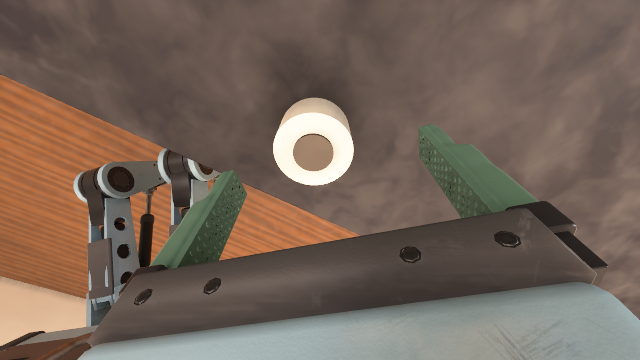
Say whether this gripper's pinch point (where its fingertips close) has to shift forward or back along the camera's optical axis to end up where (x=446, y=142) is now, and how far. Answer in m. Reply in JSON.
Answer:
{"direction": "back", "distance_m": 0.035}

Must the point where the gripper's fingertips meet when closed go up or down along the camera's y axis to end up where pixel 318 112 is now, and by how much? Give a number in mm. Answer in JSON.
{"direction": "up", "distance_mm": 36}

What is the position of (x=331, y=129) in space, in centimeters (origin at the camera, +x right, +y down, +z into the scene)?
(0.8, -3.6, 17.6)

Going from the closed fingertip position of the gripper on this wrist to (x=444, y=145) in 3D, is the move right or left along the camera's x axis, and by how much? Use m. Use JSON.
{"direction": "right", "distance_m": 0.055}

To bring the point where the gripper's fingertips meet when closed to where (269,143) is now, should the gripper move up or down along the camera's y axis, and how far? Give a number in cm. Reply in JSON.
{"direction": "up", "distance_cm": 2.3}

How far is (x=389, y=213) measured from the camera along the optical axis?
0.267m

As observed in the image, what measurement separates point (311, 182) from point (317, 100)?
6.5 centimetres

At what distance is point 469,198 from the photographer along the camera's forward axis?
9.2cm

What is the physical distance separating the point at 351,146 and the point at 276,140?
0.055 m

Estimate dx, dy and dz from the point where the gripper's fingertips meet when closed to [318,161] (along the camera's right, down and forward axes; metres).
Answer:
(-0.004, -0.004, 0.034)

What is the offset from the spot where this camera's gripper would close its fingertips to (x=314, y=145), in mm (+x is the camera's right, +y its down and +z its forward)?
(-7, -15, 27)

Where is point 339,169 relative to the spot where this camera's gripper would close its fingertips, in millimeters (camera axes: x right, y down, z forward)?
(12, 2, 41)

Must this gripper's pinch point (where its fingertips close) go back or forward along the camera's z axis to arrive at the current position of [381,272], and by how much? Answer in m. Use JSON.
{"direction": "back", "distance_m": 0.097}

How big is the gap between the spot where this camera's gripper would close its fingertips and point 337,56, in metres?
0.088

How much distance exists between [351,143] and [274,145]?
0.057m

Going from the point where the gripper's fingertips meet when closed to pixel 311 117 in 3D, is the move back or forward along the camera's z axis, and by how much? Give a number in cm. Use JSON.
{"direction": "forward", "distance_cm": 1.9}

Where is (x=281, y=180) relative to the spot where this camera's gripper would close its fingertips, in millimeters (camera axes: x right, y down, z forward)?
(-41, 11, 93)

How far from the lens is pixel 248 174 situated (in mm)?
242

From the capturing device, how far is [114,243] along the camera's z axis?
581 millimetres

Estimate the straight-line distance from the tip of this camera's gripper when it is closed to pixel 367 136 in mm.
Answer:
82
